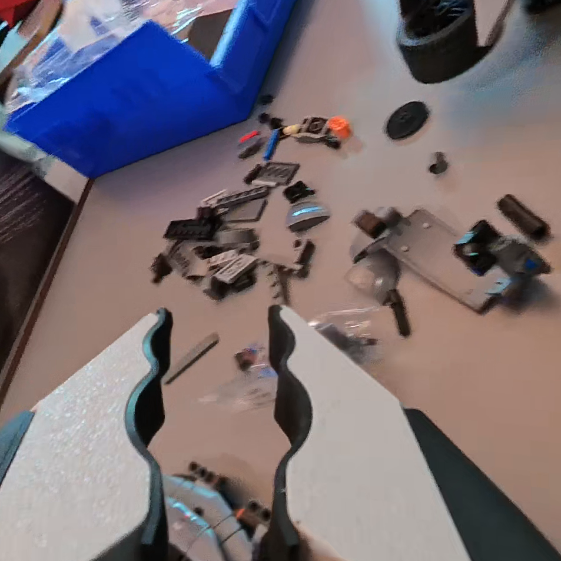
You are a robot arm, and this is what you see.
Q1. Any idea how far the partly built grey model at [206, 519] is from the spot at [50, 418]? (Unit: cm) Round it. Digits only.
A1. 13

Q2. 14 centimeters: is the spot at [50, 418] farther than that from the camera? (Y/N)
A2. N

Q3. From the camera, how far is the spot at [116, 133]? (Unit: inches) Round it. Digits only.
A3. 18

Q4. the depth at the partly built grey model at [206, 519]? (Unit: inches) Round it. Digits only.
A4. 7

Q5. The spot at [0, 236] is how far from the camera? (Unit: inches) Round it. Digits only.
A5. 19

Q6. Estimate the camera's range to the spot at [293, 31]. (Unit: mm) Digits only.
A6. 440

